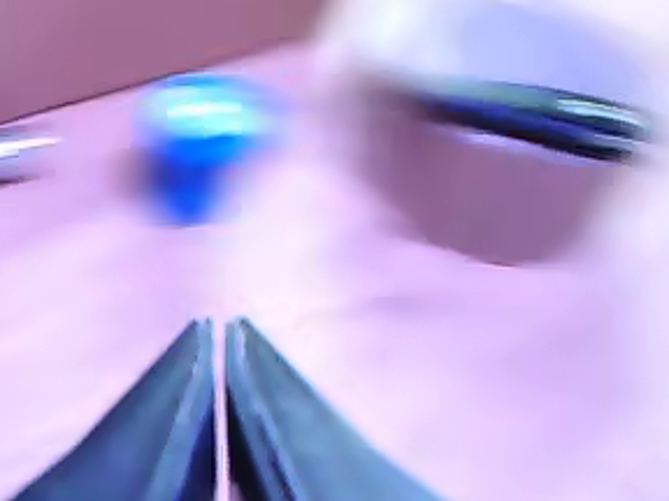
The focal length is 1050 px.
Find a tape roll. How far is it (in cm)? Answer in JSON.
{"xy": [493, 124], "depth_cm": 32.7}
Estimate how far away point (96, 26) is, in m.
0.35
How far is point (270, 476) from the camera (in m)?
0.09
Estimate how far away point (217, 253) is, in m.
0.34
